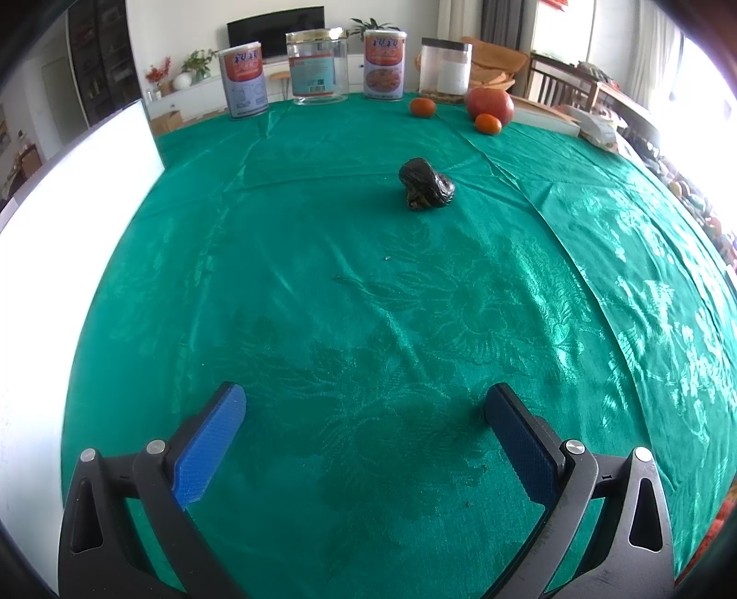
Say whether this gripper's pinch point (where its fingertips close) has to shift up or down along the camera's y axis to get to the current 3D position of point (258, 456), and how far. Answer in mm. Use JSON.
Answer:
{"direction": "down", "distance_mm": 25}

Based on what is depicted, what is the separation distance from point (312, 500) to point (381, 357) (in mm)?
67

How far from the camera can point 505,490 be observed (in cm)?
8.6

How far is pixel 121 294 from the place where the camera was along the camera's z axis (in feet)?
0.465

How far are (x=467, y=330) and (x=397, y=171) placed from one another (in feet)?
0.487

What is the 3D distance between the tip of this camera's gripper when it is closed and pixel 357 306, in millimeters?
35

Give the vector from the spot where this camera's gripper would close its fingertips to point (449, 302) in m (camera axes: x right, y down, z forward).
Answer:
(0.042, -0.036, 0.008)

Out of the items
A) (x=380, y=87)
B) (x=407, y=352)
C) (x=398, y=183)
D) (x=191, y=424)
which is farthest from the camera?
(x=380, y=87)

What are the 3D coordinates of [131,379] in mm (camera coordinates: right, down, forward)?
(-125, 40, 109)

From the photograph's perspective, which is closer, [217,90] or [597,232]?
[597,232]

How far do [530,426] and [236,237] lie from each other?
0.605 feet

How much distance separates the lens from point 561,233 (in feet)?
0.575

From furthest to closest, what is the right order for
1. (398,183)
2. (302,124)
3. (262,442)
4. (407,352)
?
1. (302,124)
2. (398,183)
3. (407,352)
4. (262,442)

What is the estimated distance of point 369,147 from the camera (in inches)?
9.47

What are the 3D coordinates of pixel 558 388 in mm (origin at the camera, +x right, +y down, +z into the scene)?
(93, 40, 110)

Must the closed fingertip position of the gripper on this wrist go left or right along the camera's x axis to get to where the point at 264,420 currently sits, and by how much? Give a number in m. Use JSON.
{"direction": "left", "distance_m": 0.041}

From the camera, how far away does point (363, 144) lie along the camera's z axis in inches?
9.62

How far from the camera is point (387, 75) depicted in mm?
316

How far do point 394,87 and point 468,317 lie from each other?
0.392m

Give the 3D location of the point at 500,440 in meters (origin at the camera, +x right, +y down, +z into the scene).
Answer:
(0.051, 0.051, 0.090)

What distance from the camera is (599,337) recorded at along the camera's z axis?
12.5 cm

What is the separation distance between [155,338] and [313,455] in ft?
0.349

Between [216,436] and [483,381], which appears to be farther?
[483,381]

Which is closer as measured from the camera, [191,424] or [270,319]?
[191,424]

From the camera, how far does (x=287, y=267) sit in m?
0.152

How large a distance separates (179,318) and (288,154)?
0.184 metres

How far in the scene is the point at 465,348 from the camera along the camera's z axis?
12.4 cm
